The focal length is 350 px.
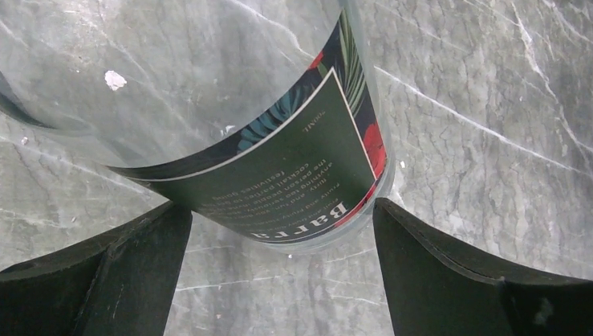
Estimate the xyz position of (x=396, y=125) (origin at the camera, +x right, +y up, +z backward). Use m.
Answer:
(0.067, 0.028, -0.233)

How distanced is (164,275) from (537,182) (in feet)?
0.875

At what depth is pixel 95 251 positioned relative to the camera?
3.43 inches

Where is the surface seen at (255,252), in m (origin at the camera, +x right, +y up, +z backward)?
(-0.025, -0.052, -0.216)

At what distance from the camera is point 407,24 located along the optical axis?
231 millimetres

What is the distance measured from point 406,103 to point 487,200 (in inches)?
3.70

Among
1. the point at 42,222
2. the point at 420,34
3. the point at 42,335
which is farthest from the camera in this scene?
the point at 420,34

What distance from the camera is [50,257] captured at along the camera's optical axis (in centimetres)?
8.5

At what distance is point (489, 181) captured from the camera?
25.1 cm

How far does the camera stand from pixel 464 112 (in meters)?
0.244

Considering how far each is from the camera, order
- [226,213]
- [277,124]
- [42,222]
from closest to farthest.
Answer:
1. [277,124]
2. [226,213]
3. [42,222]

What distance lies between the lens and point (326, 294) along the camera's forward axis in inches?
8.95

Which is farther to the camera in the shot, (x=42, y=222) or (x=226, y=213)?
(x=42, y=222)

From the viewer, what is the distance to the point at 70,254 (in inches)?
3.35

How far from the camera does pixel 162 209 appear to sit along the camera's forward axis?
128 millimetres

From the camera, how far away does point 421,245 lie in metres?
0.093

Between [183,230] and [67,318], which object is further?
[183,230]

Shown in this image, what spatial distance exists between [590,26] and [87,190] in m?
0.371

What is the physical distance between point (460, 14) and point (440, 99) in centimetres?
6.1

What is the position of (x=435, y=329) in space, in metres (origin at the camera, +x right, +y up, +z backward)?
(0.034, -0.039, -0.085)

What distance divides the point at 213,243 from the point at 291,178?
123 millimetres

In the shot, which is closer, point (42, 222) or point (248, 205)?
point (248, 205)

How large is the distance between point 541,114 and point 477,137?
58 mm
